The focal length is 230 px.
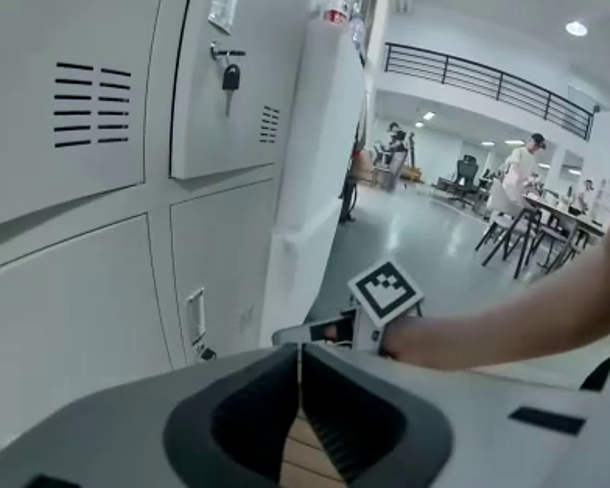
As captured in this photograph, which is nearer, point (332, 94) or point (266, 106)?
point (266, 106)

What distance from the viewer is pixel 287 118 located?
0.447m

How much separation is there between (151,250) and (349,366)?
243 mm

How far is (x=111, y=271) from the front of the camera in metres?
0.188

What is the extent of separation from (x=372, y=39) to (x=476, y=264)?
5.343 metres

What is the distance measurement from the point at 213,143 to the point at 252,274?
13.25 inches

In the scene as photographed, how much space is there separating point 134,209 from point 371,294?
0.900 ft

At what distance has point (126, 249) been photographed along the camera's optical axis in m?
0.201

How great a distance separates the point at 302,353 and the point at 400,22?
7027 millimetres

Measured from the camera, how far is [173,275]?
28.2 cm

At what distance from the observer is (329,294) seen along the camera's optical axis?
149.8 centimetres

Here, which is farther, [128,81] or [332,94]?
[332,94]

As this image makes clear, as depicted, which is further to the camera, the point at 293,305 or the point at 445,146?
the point at 445,146

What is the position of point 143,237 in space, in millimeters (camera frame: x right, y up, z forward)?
(-170, 5, 218)

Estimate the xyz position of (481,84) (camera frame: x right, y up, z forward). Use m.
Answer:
(4.245, 3.700, 4.091)

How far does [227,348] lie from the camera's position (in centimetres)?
50.9

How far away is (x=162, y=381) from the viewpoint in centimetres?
6.9

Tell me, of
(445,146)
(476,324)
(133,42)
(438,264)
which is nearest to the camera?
(133,42)

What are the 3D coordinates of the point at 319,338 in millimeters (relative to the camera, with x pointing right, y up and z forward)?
(19, -119, 286)

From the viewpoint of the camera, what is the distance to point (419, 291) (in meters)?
0.260

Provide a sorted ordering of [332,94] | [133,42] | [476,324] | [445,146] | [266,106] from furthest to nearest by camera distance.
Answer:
1. [445,146]
2. [332,94]
3. [266,106]
4. [476,324]
5. [133,42]

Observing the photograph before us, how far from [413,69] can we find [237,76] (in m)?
6.361

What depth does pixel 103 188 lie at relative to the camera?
0.517 ft
